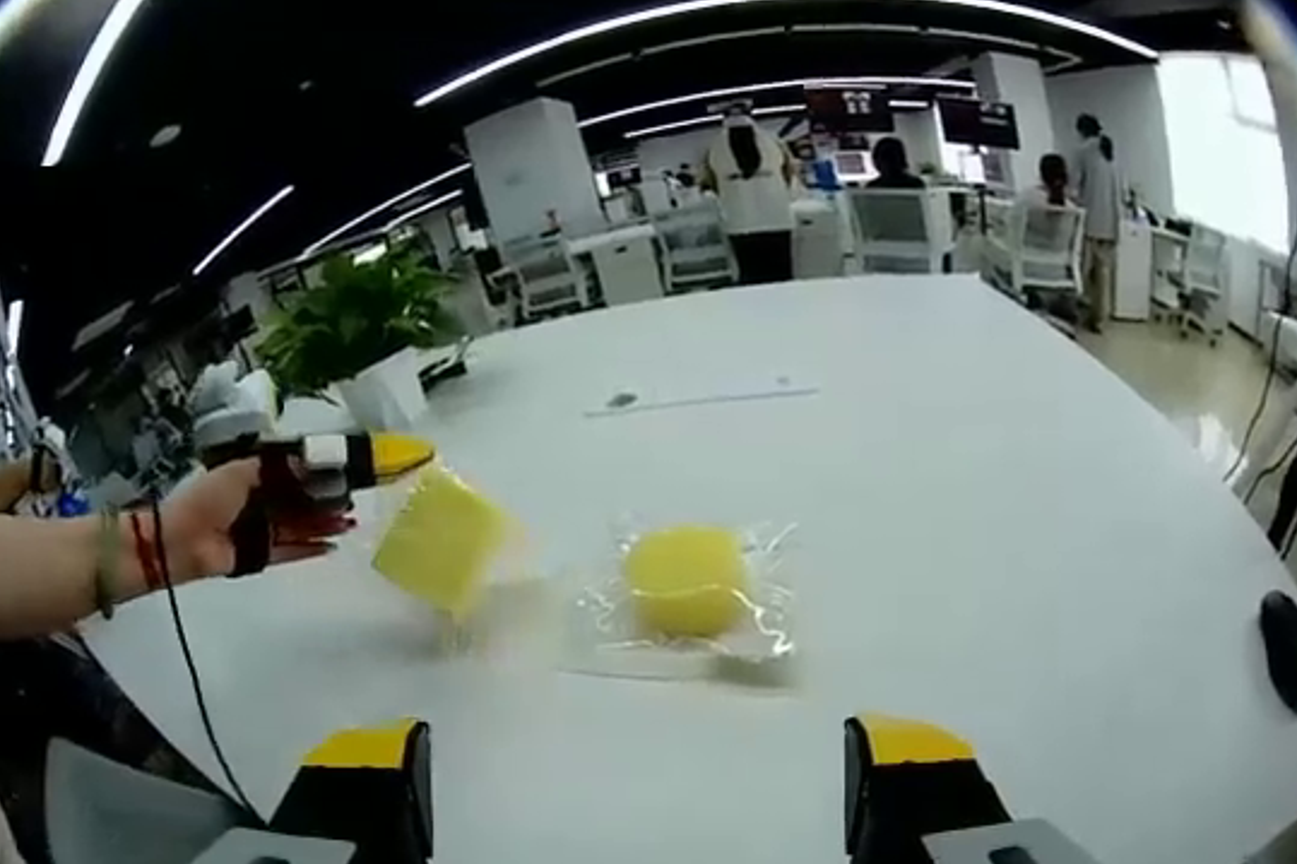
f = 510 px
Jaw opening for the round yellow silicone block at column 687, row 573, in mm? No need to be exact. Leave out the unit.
77

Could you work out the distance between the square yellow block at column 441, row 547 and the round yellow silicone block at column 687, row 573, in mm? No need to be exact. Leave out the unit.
175

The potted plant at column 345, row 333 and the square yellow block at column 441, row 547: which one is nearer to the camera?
square yellow block

